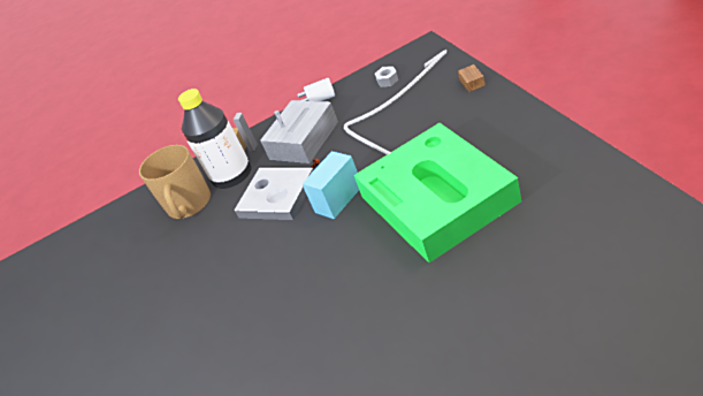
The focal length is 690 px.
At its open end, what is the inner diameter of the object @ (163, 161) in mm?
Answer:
73 millimetres
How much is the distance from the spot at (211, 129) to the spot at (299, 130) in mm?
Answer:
133 millimetres
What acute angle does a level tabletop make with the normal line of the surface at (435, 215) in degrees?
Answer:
90 deg
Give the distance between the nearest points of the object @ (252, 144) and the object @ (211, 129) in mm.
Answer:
20 millimetres
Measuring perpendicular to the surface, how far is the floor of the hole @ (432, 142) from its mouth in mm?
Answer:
8 millimetres
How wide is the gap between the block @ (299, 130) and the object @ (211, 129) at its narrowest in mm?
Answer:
31 millimetres
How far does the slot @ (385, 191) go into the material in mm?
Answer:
6 millimetres
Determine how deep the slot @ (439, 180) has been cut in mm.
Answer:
29 millimetres
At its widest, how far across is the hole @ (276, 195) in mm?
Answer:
32 millimetres
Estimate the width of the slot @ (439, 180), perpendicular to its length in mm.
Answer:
35 millimetres
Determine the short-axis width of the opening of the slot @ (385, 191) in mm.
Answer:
14 millimetres
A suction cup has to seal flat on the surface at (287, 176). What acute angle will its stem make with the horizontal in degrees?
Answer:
90 deg
